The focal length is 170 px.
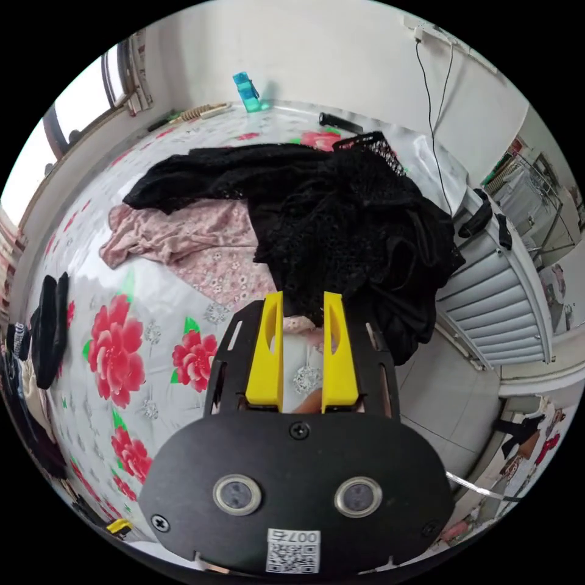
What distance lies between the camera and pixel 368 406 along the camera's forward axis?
0.05 m

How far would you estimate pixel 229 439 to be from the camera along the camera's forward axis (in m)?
0.04

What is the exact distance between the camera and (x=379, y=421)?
0.04m

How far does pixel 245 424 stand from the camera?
0.04 meters

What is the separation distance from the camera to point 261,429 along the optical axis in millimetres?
44

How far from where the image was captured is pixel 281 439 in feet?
0.14

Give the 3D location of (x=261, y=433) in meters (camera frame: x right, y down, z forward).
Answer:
(-0.010, 0.043, 0.043)

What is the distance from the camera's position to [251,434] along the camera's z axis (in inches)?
1.67

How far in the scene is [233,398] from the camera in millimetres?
59

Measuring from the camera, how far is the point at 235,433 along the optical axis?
0.04 metres

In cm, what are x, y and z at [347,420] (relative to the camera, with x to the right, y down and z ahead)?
(1.8, 4.0, 4.5)
